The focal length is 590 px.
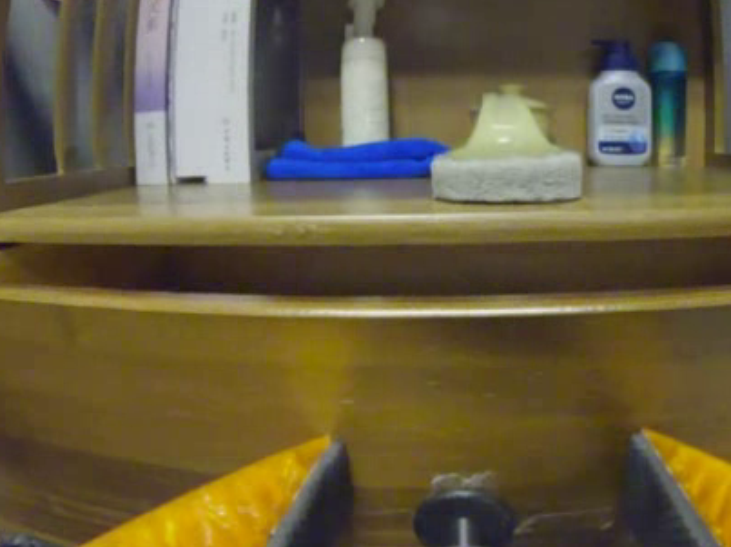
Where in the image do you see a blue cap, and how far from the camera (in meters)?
[619,57], 0.486 meters

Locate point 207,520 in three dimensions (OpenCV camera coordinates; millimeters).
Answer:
(-36, 60, 111)

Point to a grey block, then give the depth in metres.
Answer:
(506, 176), 0.255 metres

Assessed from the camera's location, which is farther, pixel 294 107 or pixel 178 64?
pixel 294 107

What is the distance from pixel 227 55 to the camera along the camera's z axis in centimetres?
41.2

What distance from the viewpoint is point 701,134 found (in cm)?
51.7

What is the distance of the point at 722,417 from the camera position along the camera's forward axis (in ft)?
0.43

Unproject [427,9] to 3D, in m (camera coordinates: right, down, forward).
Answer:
(0.052, -0.301, 0.528)

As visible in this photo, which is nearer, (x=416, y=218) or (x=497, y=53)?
(x=416, y=218)

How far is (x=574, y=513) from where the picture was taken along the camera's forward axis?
0.471ft

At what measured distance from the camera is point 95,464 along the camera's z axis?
0.542 ft

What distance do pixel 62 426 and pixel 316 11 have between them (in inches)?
20.65

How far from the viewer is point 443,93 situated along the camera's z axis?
549 mm

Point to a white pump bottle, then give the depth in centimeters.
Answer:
[365, 69], 50.7 centimeters

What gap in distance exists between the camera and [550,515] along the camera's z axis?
14.5 centimetres

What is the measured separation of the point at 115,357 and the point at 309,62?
48.6 cm

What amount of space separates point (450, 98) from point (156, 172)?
11.57 inches

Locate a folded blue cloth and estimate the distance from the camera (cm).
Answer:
(354, 158), 43.4 cm

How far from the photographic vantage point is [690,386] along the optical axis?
131mm

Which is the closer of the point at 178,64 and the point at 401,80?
the point at 178,64

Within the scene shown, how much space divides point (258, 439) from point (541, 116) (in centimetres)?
41.9
